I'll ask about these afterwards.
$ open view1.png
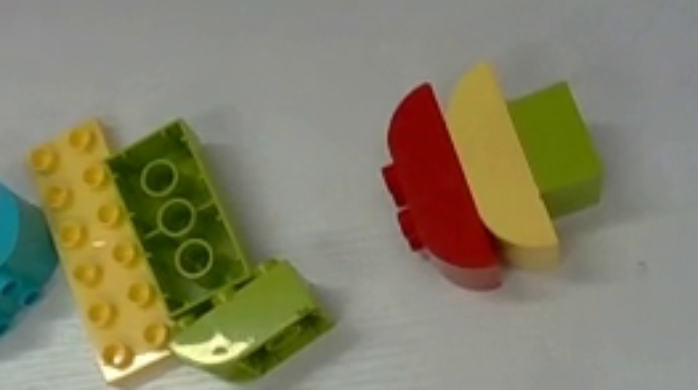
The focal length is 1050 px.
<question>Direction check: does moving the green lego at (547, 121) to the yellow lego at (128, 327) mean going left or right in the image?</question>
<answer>left</answer>
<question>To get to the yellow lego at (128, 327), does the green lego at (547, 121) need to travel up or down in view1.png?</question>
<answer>down</answer>
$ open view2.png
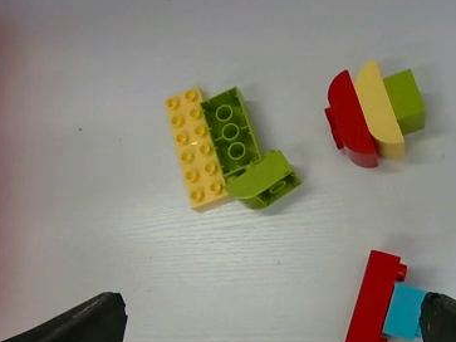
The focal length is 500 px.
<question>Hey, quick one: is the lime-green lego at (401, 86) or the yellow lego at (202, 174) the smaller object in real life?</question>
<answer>the lime-green lego</answer>
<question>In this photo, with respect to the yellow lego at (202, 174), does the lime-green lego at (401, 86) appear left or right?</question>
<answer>right</answer>
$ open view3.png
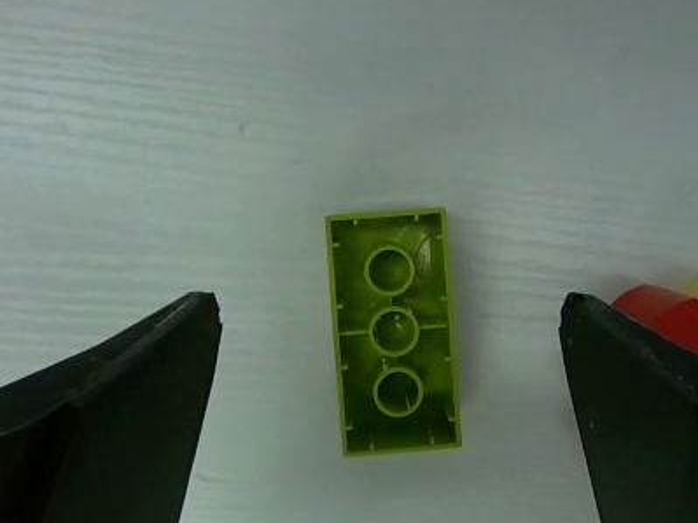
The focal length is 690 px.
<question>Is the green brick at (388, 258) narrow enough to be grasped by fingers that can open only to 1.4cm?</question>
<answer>nope</answer>
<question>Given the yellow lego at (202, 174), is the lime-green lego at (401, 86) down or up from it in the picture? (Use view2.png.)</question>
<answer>up</answer>
